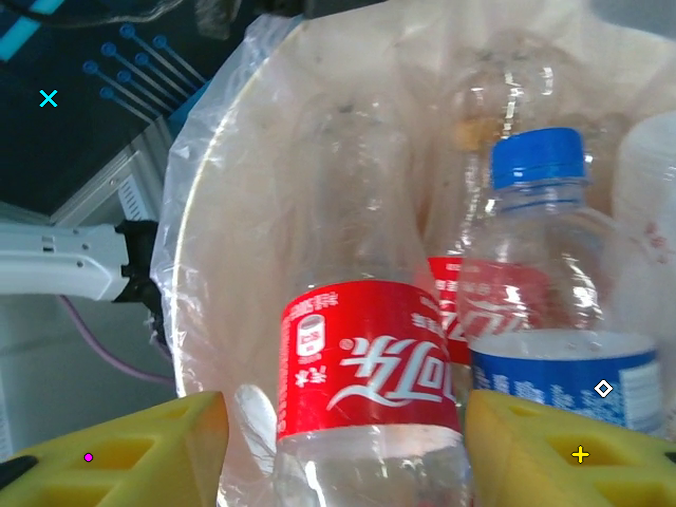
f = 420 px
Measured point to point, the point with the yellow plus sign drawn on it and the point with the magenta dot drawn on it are 0.08 m apart.
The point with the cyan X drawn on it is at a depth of 0.57 m.
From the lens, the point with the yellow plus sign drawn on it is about 0.07 m away.
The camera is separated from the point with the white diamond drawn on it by 0.12 m.
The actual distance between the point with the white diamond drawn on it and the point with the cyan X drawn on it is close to 0.71 m.
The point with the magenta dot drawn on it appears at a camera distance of 0.07 m.
